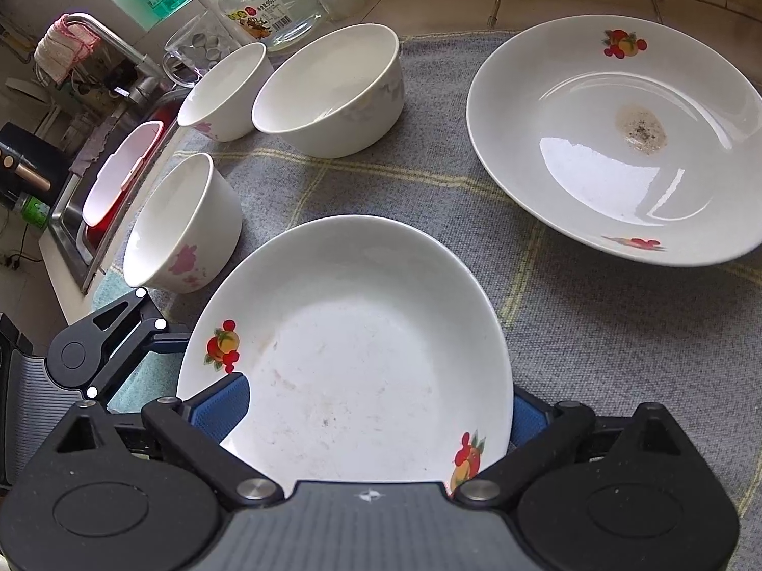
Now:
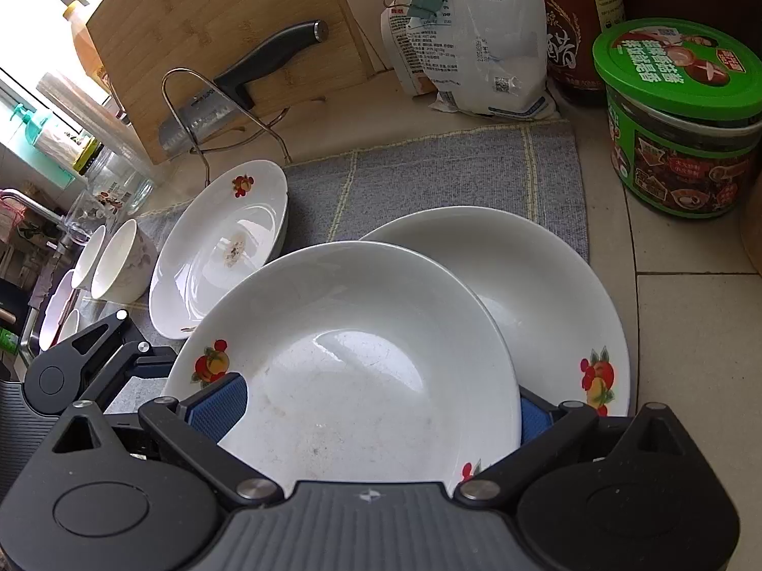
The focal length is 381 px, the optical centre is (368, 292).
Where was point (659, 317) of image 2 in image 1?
out of view
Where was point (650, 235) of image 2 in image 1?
out of view
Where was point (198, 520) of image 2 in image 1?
on the gripper
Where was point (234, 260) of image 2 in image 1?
[649, 144]
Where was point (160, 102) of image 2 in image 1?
out of view
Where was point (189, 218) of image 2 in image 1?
[520, 48]
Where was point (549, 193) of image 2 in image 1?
out of view
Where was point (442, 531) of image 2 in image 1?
on the gripper
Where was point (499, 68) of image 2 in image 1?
out of view
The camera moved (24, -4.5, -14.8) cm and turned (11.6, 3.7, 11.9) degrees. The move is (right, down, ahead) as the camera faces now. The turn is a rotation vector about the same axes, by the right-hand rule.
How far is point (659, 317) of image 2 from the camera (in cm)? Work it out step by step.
In image 1: out of view, so can't triangulate
Depth by eye ≈ 14.5 cm
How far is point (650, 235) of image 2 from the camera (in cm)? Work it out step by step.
In image 1: out of view, so can't triangulate
Depth by eye ≈ 16.3 cm
